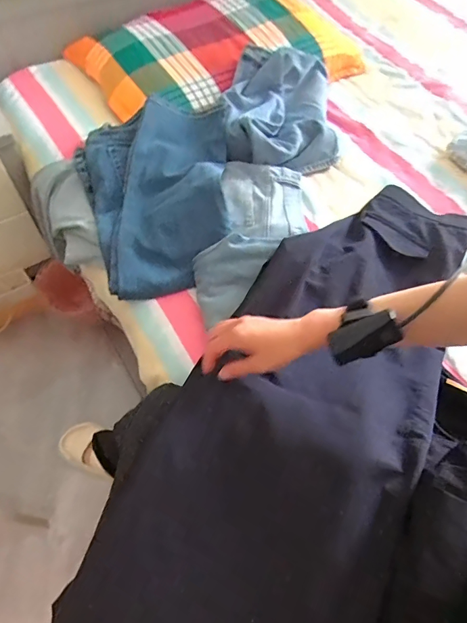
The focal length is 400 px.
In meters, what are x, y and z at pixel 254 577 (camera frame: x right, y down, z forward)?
(0.021, 0.266, 0.402)

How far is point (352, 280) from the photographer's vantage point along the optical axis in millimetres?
645

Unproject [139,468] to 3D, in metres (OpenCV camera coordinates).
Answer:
(-0.111, 0.187, 0.479)

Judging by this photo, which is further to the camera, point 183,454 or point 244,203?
point 244,203

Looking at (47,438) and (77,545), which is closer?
(77,545)

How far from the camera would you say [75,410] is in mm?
1085

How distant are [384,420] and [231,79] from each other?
2.677 feet

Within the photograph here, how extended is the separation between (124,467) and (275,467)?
0.180 meters

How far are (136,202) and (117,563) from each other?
1.832ft

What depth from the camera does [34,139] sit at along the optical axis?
85.7cm

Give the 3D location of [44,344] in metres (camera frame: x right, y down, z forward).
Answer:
(-0.507, 0.088, 1.081)

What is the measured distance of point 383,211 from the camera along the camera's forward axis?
0.770 metres

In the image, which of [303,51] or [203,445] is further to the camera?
[303,51]

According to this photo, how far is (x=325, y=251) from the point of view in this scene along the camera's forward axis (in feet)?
2.181

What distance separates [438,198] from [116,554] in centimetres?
85.3

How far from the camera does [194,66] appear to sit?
0.897m

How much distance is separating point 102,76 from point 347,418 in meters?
0.888

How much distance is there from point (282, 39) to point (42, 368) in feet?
3.340

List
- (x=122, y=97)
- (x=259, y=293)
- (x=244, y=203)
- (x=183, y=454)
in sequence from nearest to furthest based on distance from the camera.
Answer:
(x=183, y=454) → (x=259, y=293) → (x=244, y=203) → (x=122, y=97)

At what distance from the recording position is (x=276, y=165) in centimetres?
81.2

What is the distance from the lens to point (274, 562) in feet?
1.341

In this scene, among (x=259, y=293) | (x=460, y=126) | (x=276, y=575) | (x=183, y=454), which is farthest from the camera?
(x=460, y=126)

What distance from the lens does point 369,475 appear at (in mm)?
434
